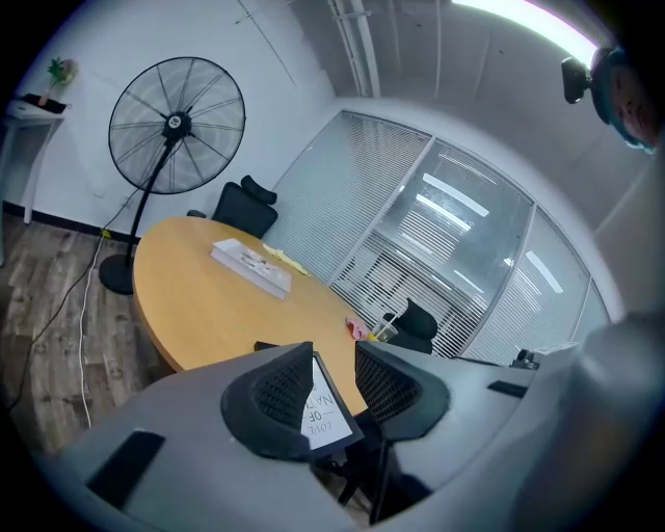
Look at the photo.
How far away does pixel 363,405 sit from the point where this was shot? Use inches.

10.7 inches

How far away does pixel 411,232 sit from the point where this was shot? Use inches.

41.8 inches

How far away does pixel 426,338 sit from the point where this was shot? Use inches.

32.7 inches

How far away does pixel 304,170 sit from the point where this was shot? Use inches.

54.8 inches

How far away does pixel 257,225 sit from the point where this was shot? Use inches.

48.7 inches

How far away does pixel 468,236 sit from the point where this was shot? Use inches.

36.7 inches

